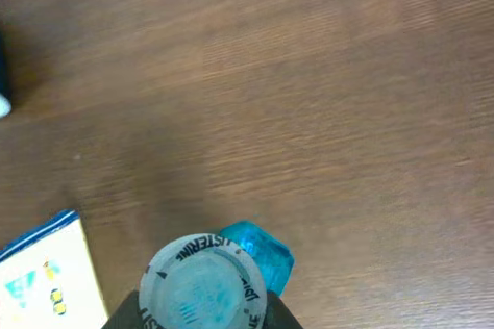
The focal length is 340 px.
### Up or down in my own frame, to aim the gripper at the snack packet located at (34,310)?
down

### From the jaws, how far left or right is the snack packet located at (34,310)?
12.1 cm to the left

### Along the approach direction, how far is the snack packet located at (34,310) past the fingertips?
11.3 cm

